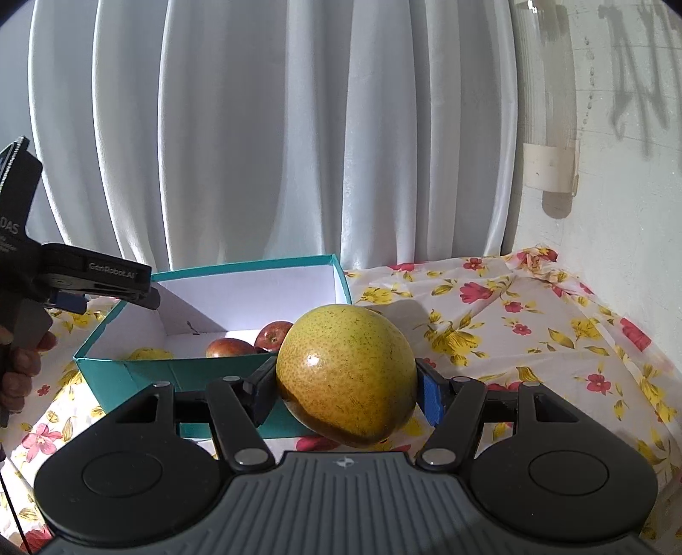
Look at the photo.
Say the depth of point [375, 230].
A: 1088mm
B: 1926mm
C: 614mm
C: 614mm

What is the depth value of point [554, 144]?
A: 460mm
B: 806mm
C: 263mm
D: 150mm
A: 460mm

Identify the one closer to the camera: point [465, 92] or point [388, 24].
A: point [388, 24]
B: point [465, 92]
A: point [388, 24]

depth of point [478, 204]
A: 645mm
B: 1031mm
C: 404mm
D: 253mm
A: 645mm

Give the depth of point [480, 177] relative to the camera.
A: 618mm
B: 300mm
A: 618mm

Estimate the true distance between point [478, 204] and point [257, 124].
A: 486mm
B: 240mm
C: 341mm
A: 486mm

